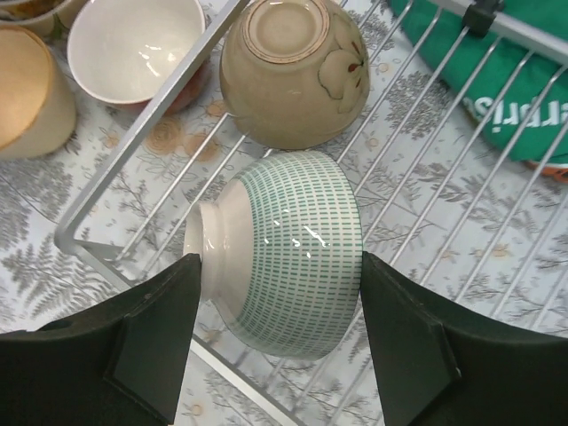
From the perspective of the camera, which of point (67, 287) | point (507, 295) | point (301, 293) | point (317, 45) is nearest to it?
point (301, 293)

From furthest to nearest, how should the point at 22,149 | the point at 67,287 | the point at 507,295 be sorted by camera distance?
the point at 67,287 > the point at 22,149 > the point at 507,295

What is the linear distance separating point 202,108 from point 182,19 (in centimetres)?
7.5

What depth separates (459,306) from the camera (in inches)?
3.51

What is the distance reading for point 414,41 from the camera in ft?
0.988

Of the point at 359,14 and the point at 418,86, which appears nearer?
the point at 418,86

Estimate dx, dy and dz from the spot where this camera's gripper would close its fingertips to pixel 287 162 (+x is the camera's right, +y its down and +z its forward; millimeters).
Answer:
(3, -44, 10)

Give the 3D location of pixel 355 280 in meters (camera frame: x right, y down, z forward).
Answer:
(0.029, 0.026, 0.141)

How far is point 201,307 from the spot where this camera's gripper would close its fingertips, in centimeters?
16.5

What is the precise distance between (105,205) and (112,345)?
0.281 metres

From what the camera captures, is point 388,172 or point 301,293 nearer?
point 301,293

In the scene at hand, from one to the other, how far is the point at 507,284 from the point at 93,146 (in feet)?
1.240

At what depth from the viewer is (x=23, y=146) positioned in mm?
278

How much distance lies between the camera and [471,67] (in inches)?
10.15

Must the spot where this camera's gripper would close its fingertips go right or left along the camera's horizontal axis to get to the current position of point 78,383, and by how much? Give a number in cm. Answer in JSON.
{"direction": "left", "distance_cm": 3.4}

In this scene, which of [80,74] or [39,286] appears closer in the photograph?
[80,74]

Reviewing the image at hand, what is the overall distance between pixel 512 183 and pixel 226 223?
0.806ft

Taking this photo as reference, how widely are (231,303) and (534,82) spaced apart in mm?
259

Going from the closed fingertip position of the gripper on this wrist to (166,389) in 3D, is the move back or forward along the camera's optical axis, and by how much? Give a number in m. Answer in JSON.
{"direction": "back", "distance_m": 0.048}

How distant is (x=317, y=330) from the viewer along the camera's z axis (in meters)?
0.145

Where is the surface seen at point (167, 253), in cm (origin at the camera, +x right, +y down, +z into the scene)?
(-10.2, 3.2, 30.2)

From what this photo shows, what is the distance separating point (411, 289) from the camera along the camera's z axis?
100 millimetres

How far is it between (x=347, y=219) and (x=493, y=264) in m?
0.189

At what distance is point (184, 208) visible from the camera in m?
0.307

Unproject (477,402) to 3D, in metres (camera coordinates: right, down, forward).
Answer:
(0.034, 0.033, 0.061)

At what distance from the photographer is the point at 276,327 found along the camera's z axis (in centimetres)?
14.5

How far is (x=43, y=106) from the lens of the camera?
0.268 metres
